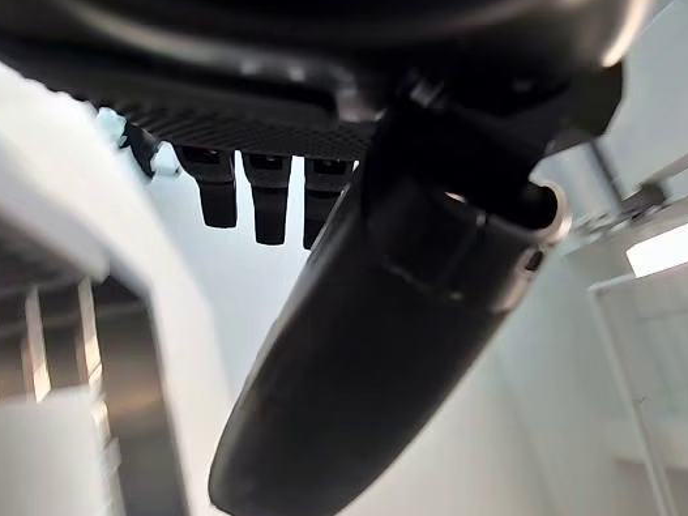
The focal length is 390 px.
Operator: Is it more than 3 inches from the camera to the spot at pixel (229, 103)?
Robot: no
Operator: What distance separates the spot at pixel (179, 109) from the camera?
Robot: 2.3 inches
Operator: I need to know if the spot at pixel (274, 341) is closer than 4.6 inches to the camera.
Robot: yes
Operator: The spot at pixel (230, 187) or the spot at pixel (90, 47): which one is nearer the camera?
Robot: the spot at pixel (90, 47)
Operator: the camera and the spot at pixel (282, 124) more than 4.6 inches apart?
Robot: no
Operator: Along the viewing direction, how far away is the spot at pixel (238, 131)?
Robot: 2.7 inches
